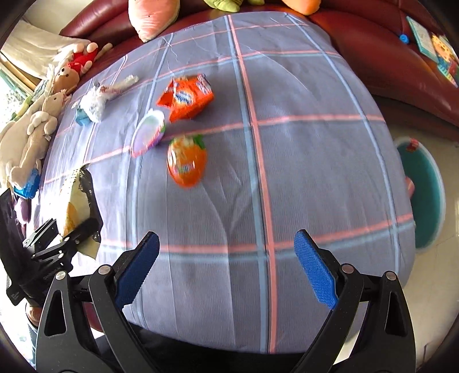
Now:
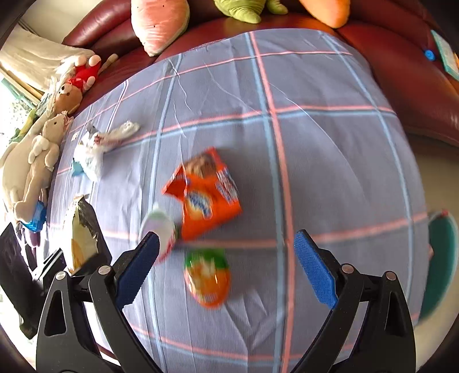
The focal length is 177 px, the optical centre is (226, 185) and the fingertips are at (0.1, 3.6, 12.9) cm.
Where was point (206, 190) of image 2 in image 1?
[189, 88]
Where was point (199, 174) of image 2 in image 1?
[185, 79]
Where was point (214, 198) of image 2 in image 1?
[194, 92]
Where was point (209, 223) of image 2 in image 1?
[190, 109]
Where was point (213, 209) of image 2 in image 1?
[194, 99]
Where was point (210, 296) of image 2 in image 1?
[188, 165]
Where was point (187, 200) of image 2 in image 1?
[175, 99]
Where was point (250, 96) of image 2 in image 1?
[225, 51]
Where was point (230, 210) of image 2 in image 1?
[205, 98]
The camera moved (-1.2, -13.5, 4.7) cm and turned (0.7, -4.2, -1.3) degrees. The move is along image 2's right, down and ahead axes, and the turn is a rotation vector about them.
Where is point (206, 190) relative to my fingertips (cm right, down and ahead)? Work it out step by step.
In image 1: (189, 88)
Lens distortion: too large to triangulate
Depth by eye ~ 16.6 cm
Right of the camera = (x - centre x) * depth / focal length = (206 - 226) * 16.6 / 177 = -1.9 cm
Down from the camera = (y - centre y) * depth / focal length = (190 - 185) * 16.6 / 177 = 0.5 cm
Offset = (right, down, depth) - fingertips = (-1.9, 0.5, 16.6) - (0.1, 3.6, 12.9) = (-2.0, -3.1, 3.7) cm
Between the fingers? no
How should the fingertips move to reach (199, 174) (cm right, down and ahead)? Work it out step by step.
In image 1: (185, 79)
Lens distortion: too large to triangulate
Depth by eye ~ 16.6 cm
Right of the camera = (x - centre x) * depth / focal length = (199 - 226) * 16.6 / 177 = -2.5 cm
Down from the camera = (y - centre y) * depth / focal length = (174 - 185) * 16.6 / 177 = -1.0 cm
Offset = (right, down, depth) - fingertips = (-2.5, -1.0, 16.6) - (0.1, 3.6, 12.9) = (-2.6, -4.6, 3.7) cm
Between the fingers? no
